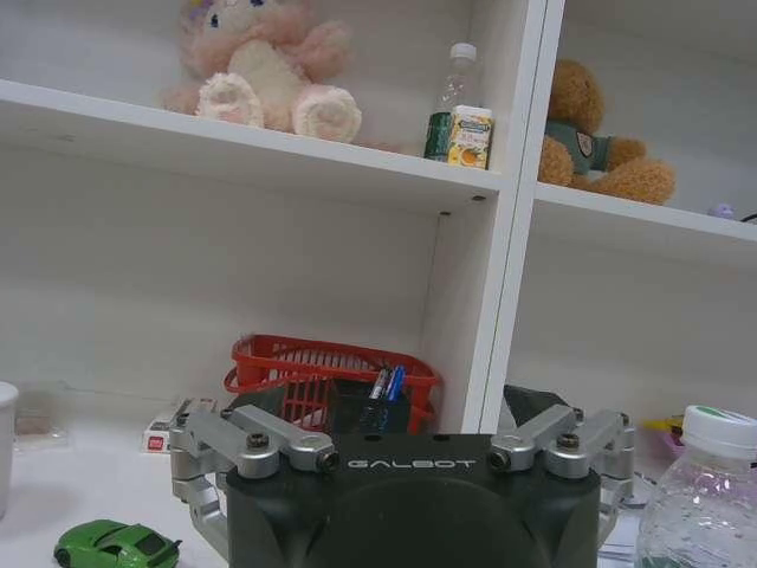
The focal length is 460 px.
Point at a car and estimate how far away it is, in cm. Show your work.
Position in the image: (116, 544)
Opposite edges: (57, 543), (180, 543)
Size in pixels = 180 - 57 = 123 px
True size ~ 7.8 cm
Distance = focal length * true size / size in pixels = 460 * 7.8 / 123 = 29.2 cm
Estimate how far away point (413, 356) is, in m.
0.711
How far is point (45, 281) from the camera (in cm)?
64.5
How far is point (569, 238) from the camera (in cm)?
69.0
